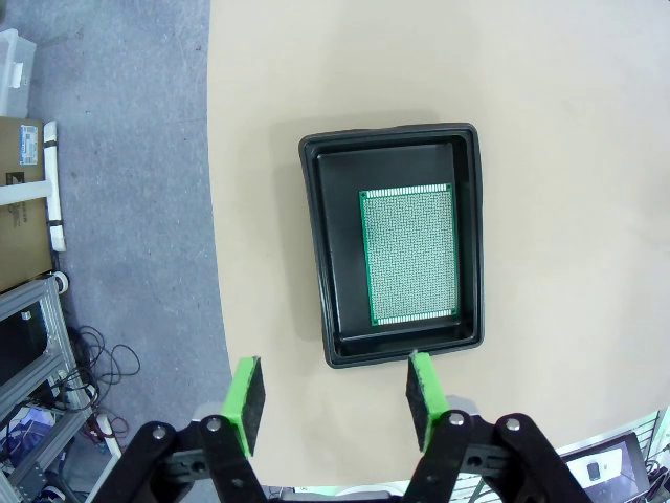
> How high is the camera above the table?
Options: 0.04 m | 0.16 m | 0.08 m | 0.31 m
0.31 m
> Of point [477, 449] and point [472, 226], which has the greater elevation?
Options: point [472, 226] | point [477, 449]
point [477, 449]
